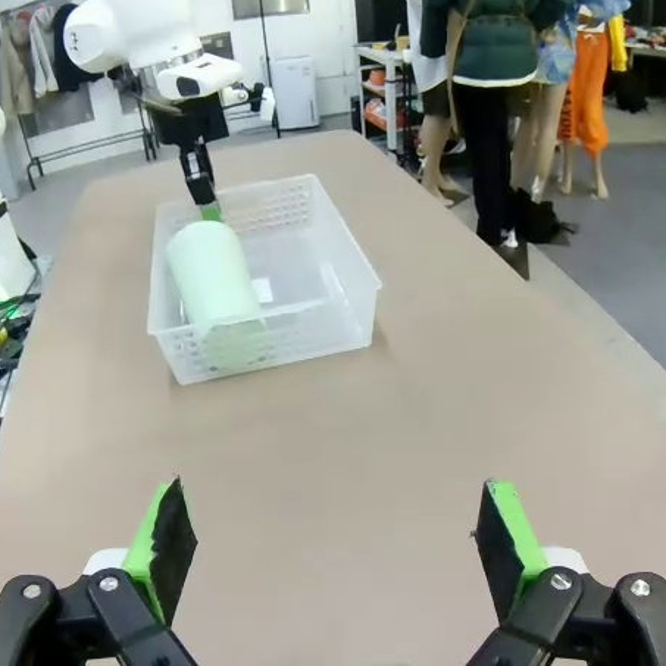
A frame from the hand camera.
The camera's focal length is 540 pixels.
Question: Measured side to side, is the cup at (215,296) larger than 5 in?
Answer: no

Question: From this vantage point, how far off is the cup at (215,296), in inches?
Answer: 19.5 in

